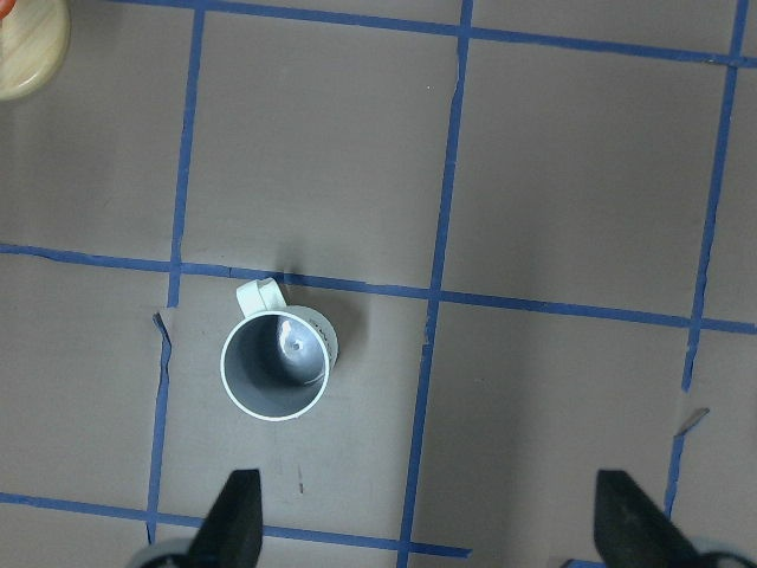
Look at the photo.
Find the depth of the cup. Report lengths in mm. No need to be exact. Digits only.
=> 504
lateral offset of the cup from the gripper fingers? Report lengths in mm. No need to be exact.
=> 107 left
